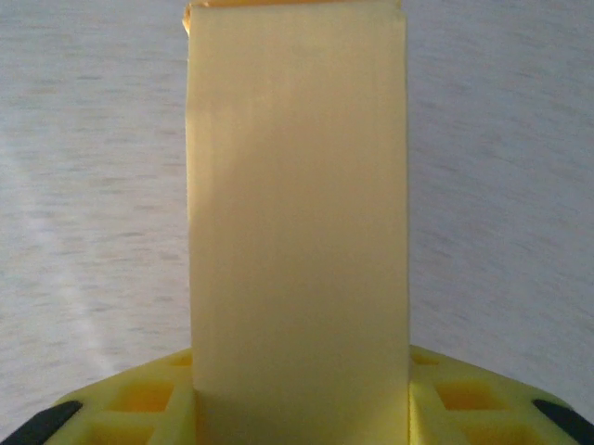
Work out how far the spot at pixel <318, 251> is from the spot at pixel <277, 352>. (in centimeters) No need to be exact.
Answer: 2
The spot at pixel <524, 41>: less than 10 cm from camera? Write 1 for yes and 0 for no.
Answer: 0
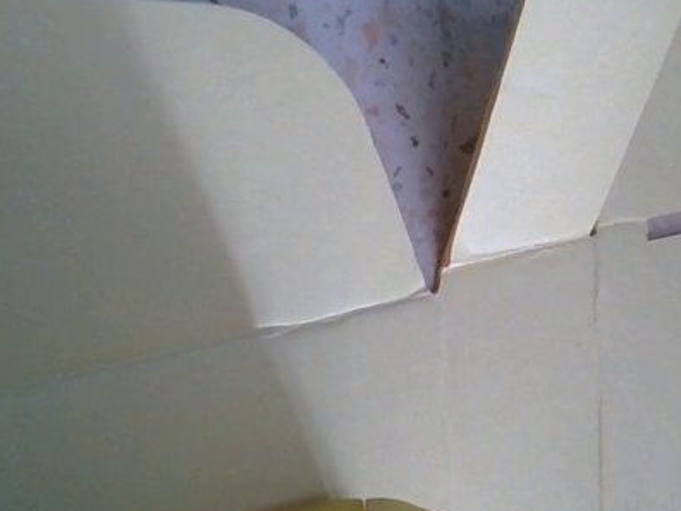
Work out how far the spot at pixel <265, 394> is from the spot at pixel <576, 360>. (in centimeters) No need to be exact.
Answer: 6
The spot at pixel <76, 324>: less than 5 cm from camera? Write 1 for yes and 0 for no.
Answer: 0
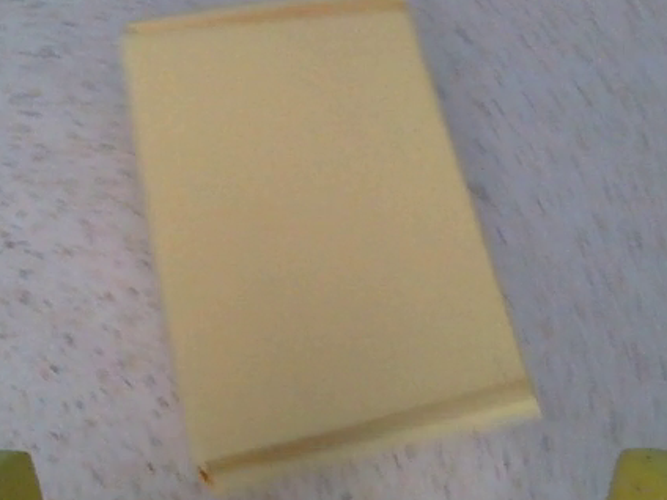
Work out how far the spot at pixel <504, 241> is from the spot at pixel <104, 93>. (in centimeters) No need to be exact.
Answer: 17
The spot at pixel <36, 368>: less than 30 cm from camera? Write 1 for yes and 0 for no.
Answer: 1
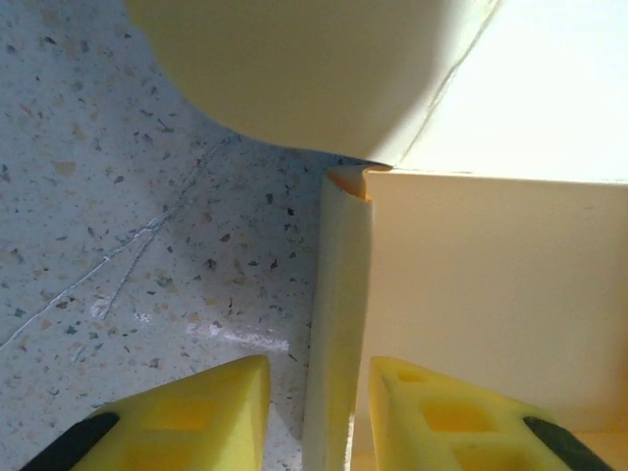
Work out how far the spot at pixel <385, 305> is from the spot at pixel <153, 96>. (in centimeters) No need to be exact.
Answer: 9
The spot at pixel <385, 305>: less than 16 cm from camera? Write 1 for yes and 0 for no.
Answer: 1
